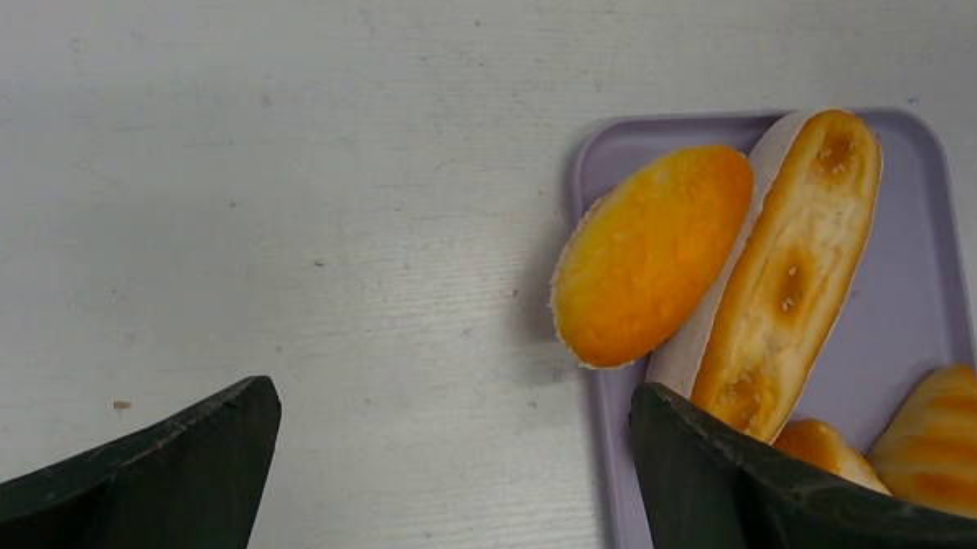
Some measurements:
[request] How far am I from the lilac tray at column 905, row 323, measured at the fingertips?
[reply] 32.3 cm
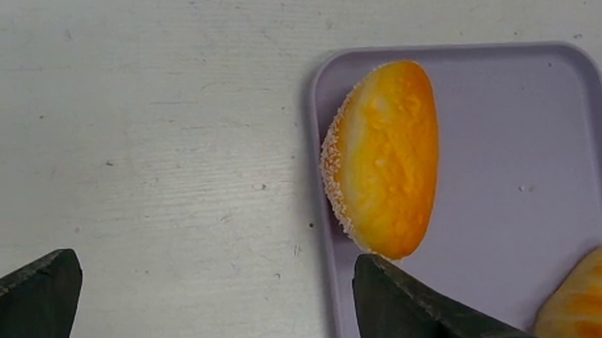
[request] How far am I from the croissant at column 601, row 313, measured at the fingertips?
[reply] 29.0 cm
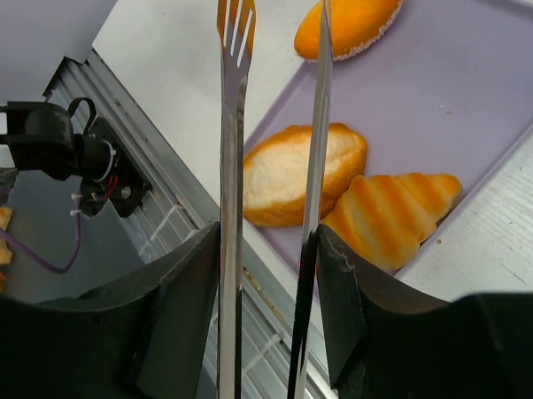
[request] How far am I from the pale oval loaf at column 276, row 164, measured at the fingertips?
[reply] 16.6 cm
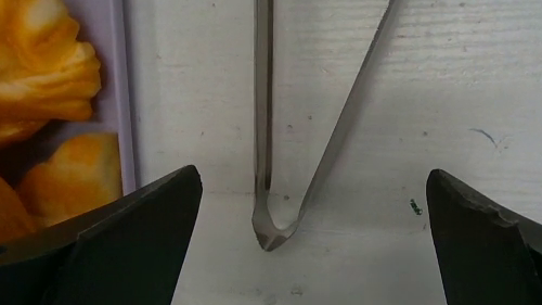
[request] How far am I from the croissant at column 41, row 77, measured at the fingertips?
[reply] 13.5 cm
